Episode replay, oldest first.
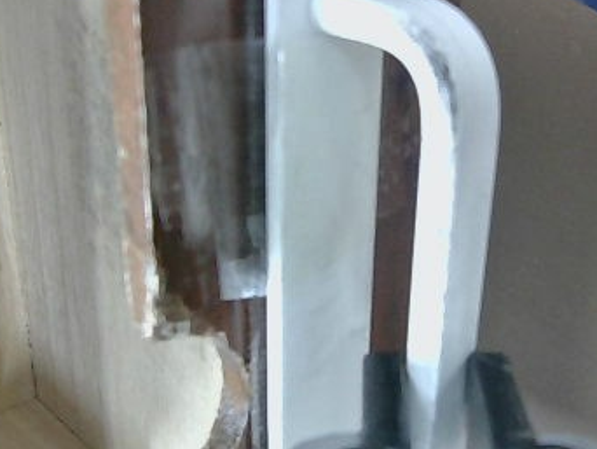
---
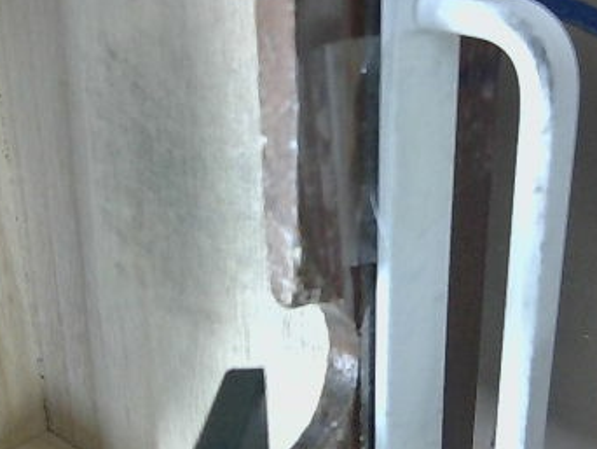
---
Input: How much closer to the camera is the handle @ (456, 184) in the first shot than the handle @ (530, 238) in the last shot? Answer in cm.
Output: 2.9
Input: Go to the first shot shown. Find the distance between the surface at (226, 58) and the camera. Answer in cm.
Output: 12.8
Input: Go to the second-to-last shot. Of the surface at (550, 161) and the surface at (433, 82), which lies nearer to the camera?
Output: surface at (433, 82)
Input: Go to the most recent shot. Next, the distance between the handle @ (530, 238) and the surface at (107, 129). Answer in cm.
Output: 19.1
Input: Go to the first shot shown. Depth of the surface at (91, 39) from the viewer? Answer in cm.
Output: 26.8
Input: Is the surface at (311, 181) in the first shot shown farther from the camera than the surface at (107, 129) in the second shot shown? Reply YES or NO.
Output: NO
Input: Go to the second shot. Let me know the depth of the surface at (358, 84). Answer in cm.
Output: 15.3
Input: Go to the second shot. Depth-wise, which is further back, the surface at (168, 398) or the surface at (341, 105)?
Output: surface at (168, 398)
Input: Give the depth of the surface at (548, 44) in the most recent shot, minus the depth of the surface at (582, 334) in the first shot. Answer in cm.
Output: -16.9
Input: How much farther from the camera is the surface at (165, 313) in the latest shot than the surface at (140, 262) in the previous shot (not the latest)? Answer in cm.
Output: 18.3
